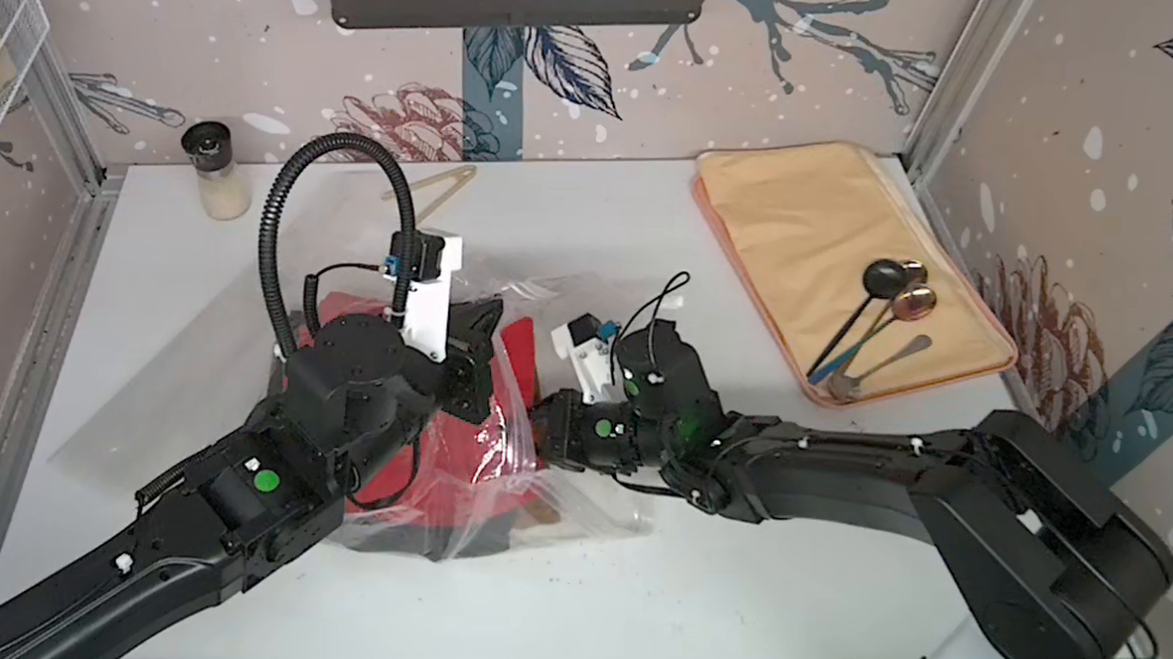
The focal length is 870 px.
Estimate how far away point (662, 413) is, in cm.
71.9
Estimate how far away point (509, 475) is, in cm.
74.8
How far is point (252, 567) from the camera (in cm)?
51.9
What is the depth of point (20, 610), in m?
0.458
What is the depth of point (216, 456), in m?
0.548
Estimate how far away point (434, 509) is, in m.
0.809
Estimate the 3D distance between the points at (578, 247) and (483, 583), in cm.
46.9
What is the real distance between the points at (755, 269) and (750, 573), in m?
0.386
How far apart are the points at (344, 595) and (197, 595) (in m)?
0.398
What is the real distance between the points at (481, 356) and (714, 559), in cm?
43.1
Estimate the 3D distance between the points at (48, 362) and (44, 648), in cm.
68.7
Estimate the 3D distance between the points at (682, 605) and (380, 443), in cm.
44.1
